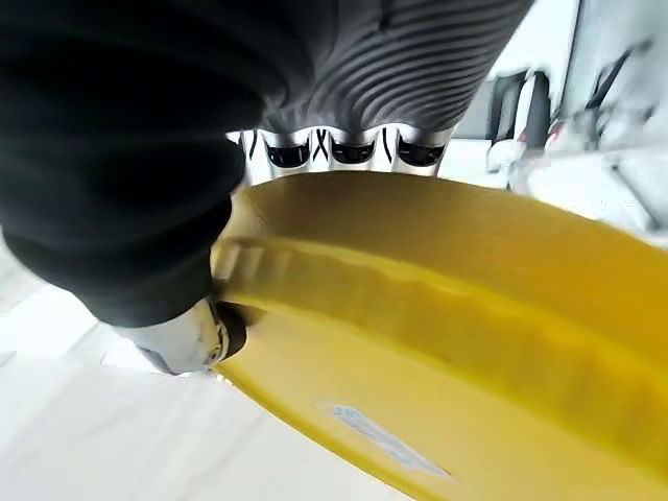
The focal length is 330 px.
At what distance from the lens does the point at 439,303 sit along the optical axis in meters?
0.061

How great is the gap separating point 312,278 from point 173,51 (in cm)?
4.7

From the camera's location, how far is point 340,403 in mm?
176

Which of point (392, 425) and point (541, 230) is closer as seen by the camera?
point (541, 230)

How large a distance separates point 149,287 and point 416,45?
71 mm

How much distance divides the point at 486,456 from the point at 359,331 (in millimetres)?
137

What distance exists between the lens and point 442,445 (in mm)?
172

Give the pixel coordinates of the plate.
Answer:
(449, 333)

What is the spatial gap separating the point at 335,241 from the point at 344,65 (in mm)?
37

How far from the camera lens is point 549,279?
6.1 cm

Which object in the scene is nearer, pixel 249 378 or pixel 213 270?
pixel 213 270

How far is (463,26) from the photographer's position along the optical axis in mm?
60

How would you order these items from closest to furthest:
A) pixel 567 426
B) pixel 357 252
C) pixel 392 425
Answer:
1. pixel 567 426
2. pixel 357 252
3. pixel 392 425

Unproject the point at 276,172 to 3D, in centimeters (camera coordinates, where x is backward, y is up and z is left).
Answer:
(-12.9, 3.7, 1.6)

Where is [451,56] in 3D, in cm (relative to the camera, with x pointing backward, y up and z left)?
(-6.7, 4.2, -2.7)

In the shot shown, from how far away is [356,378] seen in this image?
14.7cm

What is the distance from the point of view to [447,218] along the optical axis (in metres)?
0.073

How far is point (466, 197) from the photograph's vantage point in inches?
3.02
